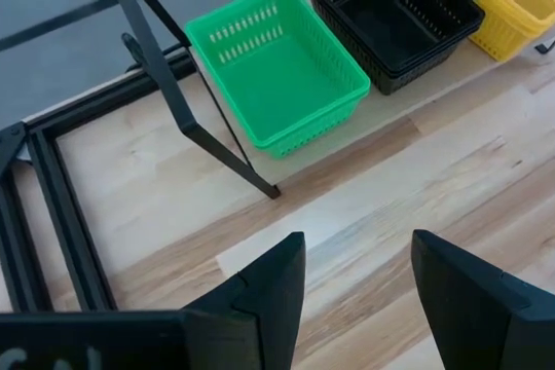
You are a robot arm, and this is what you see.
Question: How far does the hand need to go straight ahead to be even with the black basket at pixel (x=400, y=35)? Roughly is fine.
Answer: 13 inches

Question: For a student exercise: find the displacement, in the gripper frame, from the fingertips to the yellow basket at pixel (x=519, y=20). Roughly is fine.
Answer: right by 7 inches, up by 4 inches and forward by 10 inches

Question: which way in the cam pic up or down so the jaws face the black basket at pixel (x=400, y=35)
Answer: up

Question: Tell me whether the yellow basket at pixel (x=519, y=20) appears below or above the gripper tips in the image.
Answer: above

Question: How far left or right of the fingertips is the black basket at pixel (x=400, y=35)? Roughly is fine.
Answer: right by 3 inches

